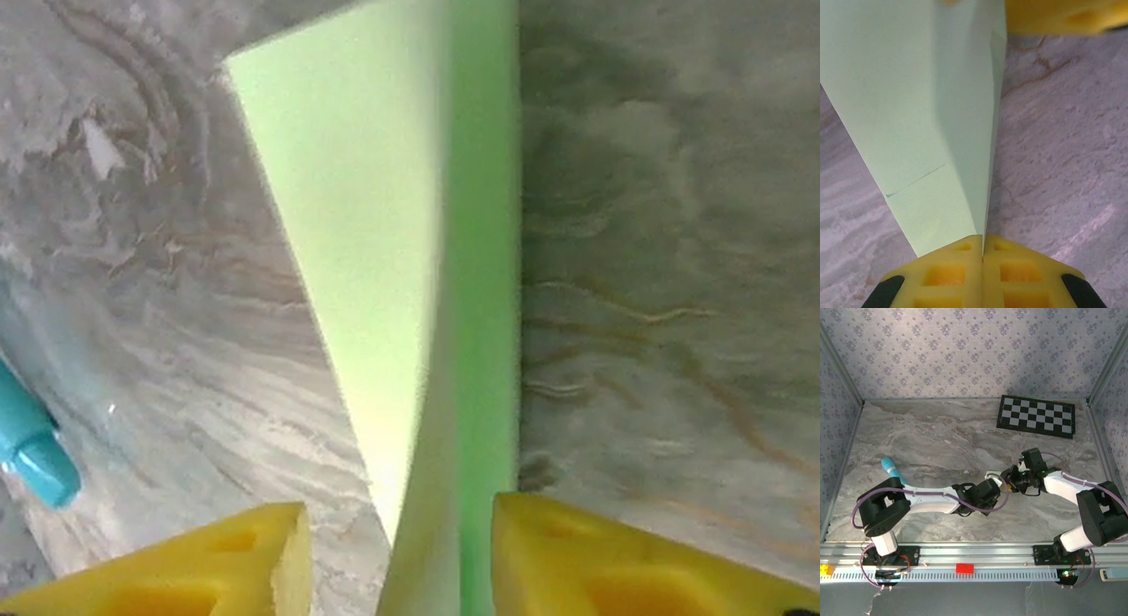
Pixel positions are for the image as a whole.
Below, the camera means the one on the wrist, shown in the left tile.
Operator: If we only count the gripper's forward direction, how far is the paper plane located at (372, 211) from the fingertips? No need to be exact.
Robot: ~6 cm
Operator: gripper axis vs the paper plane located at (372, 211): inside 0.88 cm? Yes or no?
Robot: no
